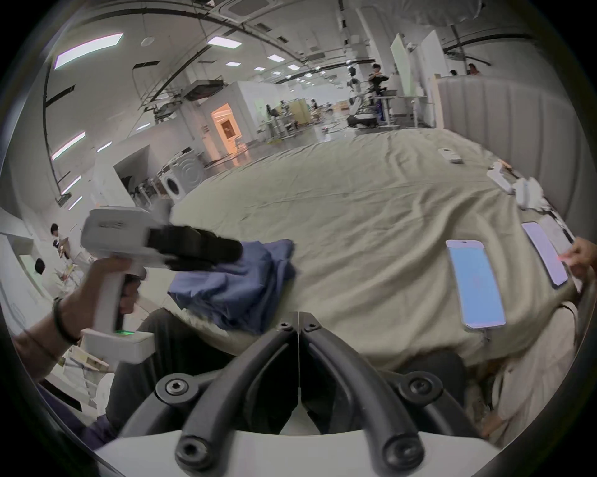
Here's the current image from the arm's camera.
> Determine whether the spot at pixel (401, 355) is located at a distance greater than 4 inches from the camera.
yes
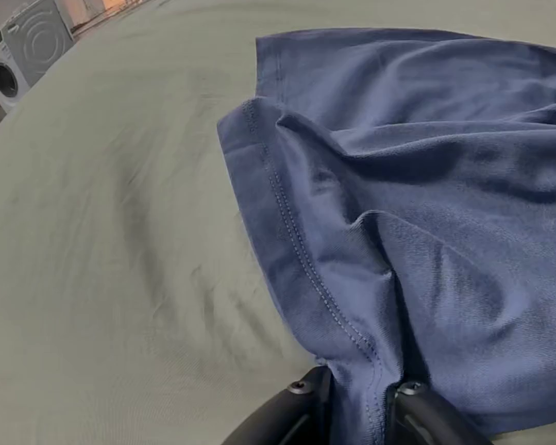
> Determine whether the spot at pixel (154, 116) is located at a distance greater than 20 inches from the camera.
no
